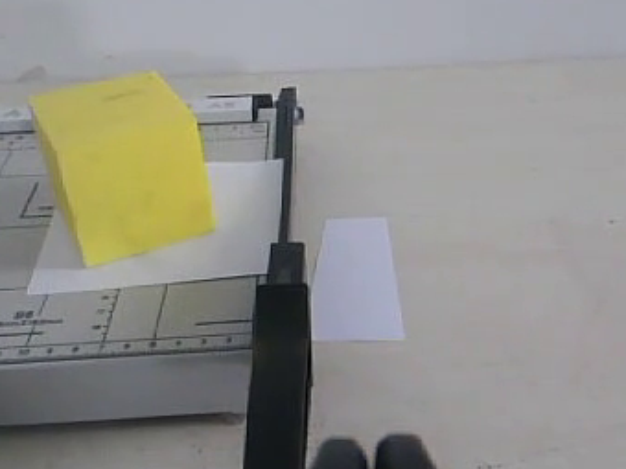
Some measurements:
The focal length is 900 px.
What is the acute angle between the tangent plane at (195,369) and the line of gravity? 4°.
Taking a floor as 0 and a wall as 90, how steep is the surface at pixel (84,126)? 2°.
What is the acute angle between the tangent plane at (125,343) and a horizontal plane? 1°.
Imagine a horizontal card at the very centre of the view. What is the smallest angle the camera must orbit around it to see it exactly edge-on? 34°.
